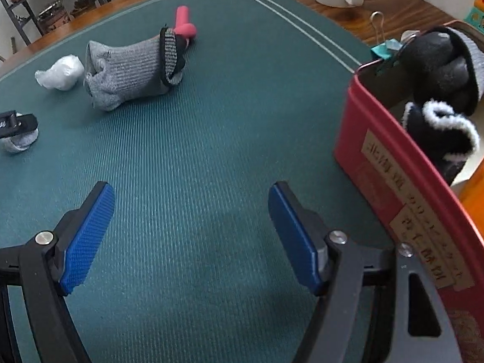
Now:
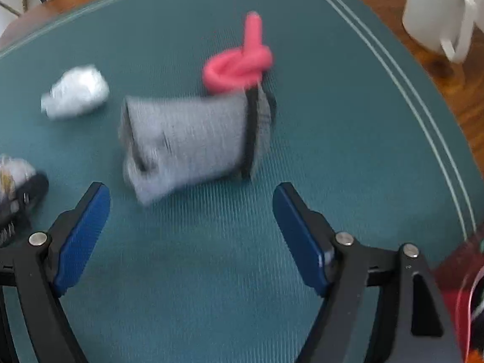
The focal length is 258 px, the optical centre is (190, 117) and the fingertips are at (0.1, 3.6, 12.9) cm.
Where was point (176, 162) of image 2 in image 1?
[116, 68]
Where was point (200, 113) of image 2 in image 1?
[132, 46]
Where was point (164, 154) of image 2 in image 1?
[108, 62]
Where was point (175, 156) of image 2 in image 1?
[115, 64]
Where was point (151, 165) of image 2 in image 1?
[99, 69]
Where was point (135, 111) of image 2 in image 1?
[93, 44]
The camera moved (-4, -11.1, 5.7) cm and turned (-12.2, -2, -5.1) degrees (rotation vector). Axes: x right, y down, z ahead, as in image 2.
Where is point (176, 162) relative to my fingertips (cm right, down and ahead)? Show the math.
Same point in image 1: (116, 68)
Lens distortion: small
Without the rotation = (116, 68) rotated by (12.2, 2, 5.1) degrees = (128, 2)
Parallax in y = 2 - 162 = -160 px
Pixels from centre = 2 - 117 = -115 px
Depth = (focal length × move down - pixels from centre × move ahead) / parallax = (258 × (-11.1) - (-115) × 5.7) / (-160) = (-2863.8 - (-655.5)) / (-160) = -2208.3 / (-160) = 13.8 cm
Right of the camera = (x - centre x) × depth / focal length = (176 - 190) × 13.8 / 258 = -0.7 cm
Down from the camera = (y - centre y) × depth / focal length = (162 - 117) × 13.8 / 258 = 2.4 cm
Offset = (right, down, depth) - fingertips = (-0.7, 2.4, 13.8) - (0.1, 3.6, 12.9) = (-0.8, -1.2, 0.9) cm
Between the fingers? maybe
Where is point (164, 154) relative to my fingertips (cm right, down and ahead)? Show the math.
Same point in image 1: (108, 62)
Lens distortion: small
Without the rotation = (108, 62) rotated by (12.2, 2, 5.1) degrees = (120, -6)
Parallax in y = -6 - 154 = -160 px
Pixels from centre = -6 - 117 = -123 px
Depth = (focal length × move down - pixels from centre × move ahead) / parallax = (258 × (-11.1) - (-123) × 5.7) / (-160) = (-2863.8 - (-701.1)) / (-160) = -2162.7 / (-160) = 13.5 cm
Right of the camera = (x - centre x) × depth / focal length = (164 - 190) × 13.5 / 258 = -1.4 cm
Down from the camera = (y - centre y) × depth / focal length = (154 - 117) × 13.5 / 258 = 1.9 cm
Offset = (right, down, depth) - fingertips = (-1.4, 1.9, 13.5) - (0.1, 3.6, 12.9) = (-1.5, -1.7, 0.6) cm
Between the fingers? maybe
